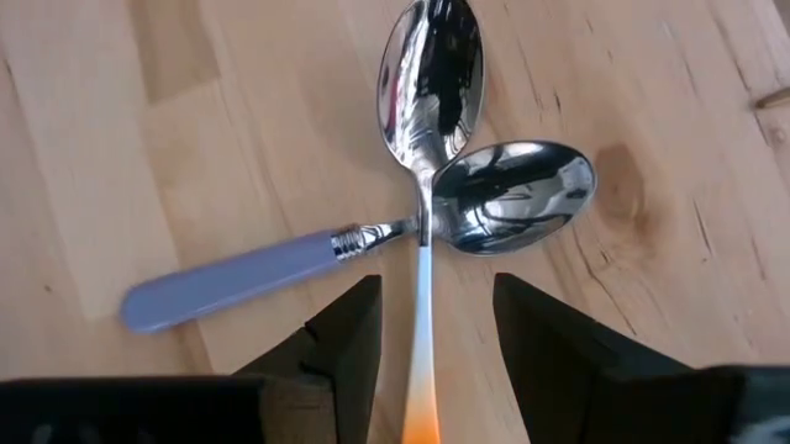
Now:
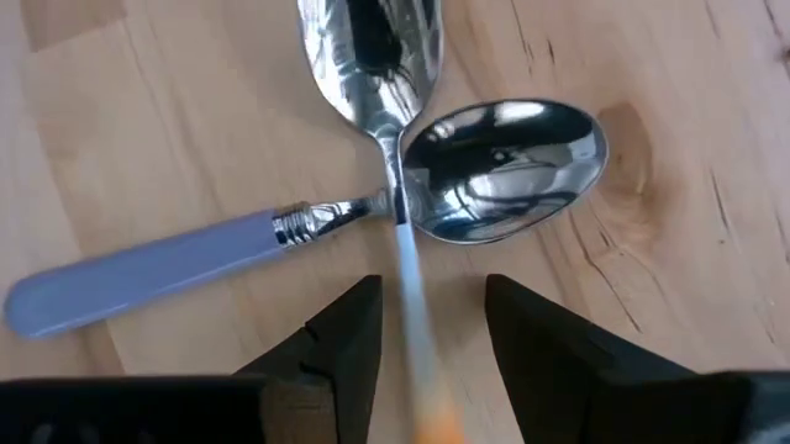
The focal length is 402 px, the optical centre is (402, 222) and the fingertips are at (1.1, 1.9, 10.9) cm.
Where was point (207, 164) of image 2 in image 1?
[280, 195]
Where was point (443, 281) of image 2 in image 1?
[469, 288]
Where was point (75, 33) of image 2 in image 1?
[182, 89]
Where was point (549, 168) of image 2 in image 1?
[544, 194]
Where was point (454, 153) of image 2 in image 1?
[474, 182]
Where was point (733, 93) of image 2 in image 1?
[711, 136]
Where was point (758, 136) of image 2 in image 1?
[732, 172]
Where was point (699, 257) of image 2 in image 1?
[685, 272]
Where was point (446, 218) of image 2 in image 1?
[467, 234]
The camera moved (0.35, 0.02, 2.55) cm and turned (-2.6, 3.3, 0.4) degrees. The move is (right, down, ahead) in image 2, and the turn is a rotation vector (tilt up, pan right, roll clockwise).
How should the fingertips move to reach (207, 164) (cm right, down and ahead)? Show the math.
In image 1: (280, 195)
Lens distortion: small
With the camera's turn undone = (280, 195) rotated by (2.6, -3.3, -0.4) degrees = (253, 177)
Disparity in x = 253 - 207 = 46 px
Pixels from centre = 253 - 402 = -149 px
Depth = (focal length · move right - pixels from centre · move ahead) / disparity = (402 · 0.35 - (-149) · 2.55) / 46 = (140.7 - (-379.95)) / 46 = 520.65 / 46 = 11.3 cm
Right of the camera = (x - centre x) · depth / focal length = (207 - 402) · 11.3 / 402 = -5.5 cm
Down from the camera = (y - centre y) · depth / focal length = (164 - 222) · 11.3 / 402 = -1.6 cm
From the fingertips = (right, down, depth) - fingertips = (-5.5, -1.6, 11.3) - (1.1, 1.9, 10.9) = (-6.6, -3.5, 0.4) cm
Between the fingers? no
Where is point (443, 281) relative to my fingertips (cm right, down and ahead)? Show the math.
In image 1: (469, 288)
Lens distortion: small, but the shift is too small to rely on once the turn is undone
Estimated depth ≈ 10.8 cm
Right of the camera = (x - centre x) · depth / focal length = (443 - 402) · 10.8 / 402 = 1.1 cm
Down from the camera = (y - centre y) · depth / focal length = (281 - 222) · 10.8 / 402 = 1.6 cm
From the fingertips = (right, down, depth) - fingertips = (1.1, 1.6, 10.8) - (1.1, 1.9, 10.9) = (0.0, -0.3, -0.1) cm
Between the fingers? yes
